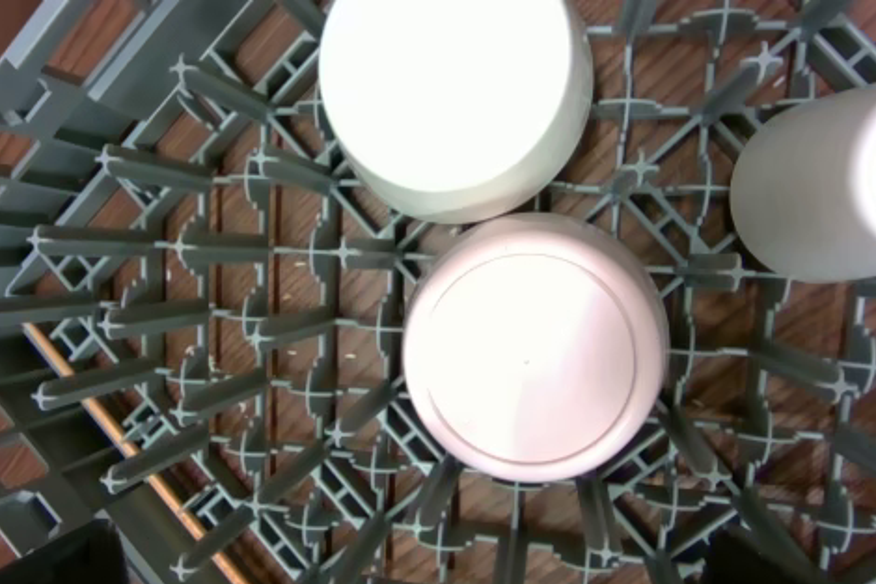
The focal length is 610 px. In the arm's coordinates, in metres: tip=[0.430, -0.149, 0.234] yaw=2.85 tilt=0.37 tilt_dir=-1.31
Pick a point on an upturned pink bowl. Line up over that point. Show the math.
Upturned pink bowl: pixel (532, 346)
Where the gripper would land: (486, 380)
Offset right in the image: about 0.017 m
Offset up in the image: about 0.014 m
Image right, in the arm's axes = (cos(yaw), sin(yaw)) = (cos(2.85), sin(2.85)) = (-0.958, 0.287)
Image up, in the arm's axes = (-sin(yaw), cos(yaw)) = (-0.287, -0.958)
Move = offset right * image right + offset up * image up = 0.017 * (-0.958, 0.287) + 0.014 * (-0.287, -0.958) = (-0.020, -0.009) m
New position = tip + move = (0.430, -0.149) + (-0.020, -0.009) = (0.410, -0.158) m
Distance to move = sqrt((-0.020)^2 + (-0.009)^2) = 0.022 m
Lined up before moving (within 0.02 m)? 0.022 >= 0.02, so no
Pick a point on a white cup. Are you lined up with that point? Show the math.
White cup: pixel (875, 168)
Where the gripper would land: (486, 380)
Offset right in the image: about 0.118 m
Offset up in the image: about 0.074 m
Image right, in the arm's axes = (cos(yaw), sin(yaw)) = (cos(2.85), sin(2.85)) = (-0.958, 0.287)
Image up, in the arm's axes = (-sin(yaw), cos(yaw)) = (-0.287, -0.958)
Move = offset right * image right + offset up * image up = 0.118 * (-0.958, 0.287) + 0.074 * (-0.287, -0.958) = (-0.134, -0.037) m
New position = tip + move = (0.430, -0.149) + (-0.134, -0.037) = (0.296, -0.186) m
Distance to move = sqrt((-0.134)^2 + (-0.037)^2) = 0.139 m
Lined up (within 0.02 m)? 0.139 >= 0.02, so no
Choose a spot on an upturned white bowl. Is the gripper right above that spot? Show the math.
Upturned white bowl: pixel (455, 94)
Where the gripper would land: (486, 380)
Offset right in the image: about -0.014 m
Offset up in the image: about 0.109 m
Image right, in the arm's axes = (cos(yaw), sin(yaw)) = (cos(2.85), sin(2.85)) = (-0.958, 0.287)
Image up, in the arm's axes = (-sin(yaw), cos(yaw)) = (-0.287, -0.958)
Move = offset right * image right + offset up * image up = -0.014 * (-0.958, 0.287) + 0.109 * (-0.287, -0.958) = (-0.018, -0.108) m
New position = tip + move = (0.430, -0.149) + (-0.018, -0.108) = (0.412, -0.257) m
Distance to move = sqrt((-0.018)^2 + (-0.108)^2) = 0.109 m
Lined up (within 0.02 m)? 0.109 >= 0.02, so no
